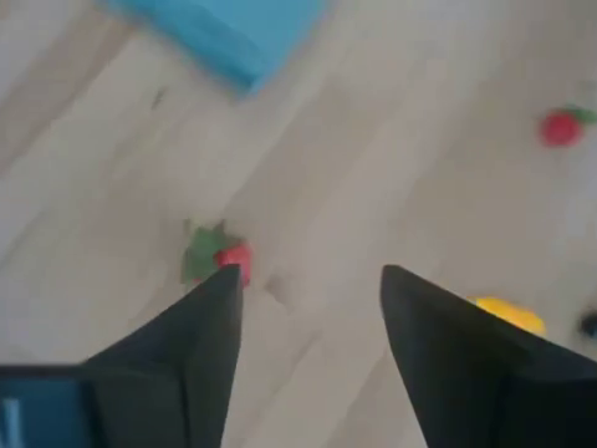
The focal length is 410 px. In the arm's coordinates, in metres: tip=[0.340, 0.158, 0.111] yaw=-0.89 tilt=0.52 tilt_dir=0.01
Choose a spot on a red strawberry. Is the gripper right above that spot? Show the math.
Red strawberry: at (219, 254)
Going straight down, the gripper lands at: (210, 267)
Error right in the image: about 0.004 m
Error up in the image: about 0.007 m
Image right, in the arm's axes = (cos(yaw), sin(yaw)) = (cos(-0.89), sin(-0.89)) = (0.629, -0.777)
Image up, in the arm's axes = (-sin(yaw), cos(yaw)) = (0.777, 0.629)
Move = error right * image right + error up * image up = 0.004 * (0.629, -0.777) + 0.007 * (0.777, 0.629) = (0.008, 0.001) m
Goal = tip + move = (0.340, 0.158) + (0.008, 0.001) = (0.348, 0.159) m
Distance to move = sqrt(0.008^2 + 0.001^2) = 0.008 m
Lined up (within 0.02 m)? 0.008 < 0.02, so yes
